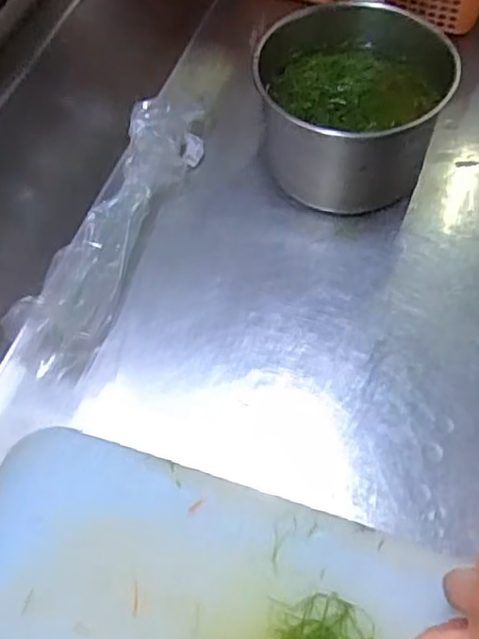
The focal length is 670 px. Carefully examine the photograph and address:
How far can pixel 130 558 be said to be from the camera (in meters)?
0.407

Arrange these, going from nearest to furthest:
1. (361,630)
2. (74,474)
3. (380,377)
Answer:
(361,630) → (74,474) → (380,377)

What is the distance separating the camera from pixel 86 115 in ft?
1.931

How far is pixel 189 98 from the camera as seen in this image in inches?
23.58

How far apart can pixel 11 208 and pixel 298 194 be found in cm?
23.9

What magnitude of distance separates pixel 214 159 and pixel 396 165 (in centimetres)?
16.5

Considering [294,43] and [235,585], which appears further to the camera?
[294,43]

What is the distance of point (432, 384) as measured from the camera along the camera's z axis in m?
0.487

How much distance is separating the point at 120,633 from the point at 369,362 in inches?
9.56

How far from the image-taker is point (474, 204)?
564 millimetres

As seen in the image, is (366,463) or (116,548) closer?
(116,548)

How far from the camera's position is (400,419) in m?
0.473

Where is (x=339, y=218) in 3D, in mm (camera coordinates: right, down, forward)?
(85, -86, 563)

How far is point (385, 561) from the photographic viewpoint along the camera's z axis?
40.3 centimetres

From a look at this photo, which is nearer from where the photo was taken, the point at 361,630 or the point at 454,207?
the point at 361,630

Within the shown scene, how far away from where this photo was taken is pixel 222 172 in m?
0.595

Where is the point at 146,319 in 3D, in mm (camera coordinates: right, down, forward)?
(-72, -1, 517)

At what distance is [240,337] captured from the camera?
514 millimetres

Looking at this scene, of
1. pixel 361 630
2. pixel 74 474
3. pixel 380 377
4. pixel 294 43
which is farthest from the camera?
pixel 294 43

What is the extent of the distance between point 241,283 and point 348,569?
23.4 centimetres

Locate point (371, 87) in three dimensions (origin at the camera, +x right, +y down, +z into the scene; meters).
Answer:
(0.108, -0.191, 0.538)

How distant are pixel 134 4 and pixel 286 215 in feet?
1.125

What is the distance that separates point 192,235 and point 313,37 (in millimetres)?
198
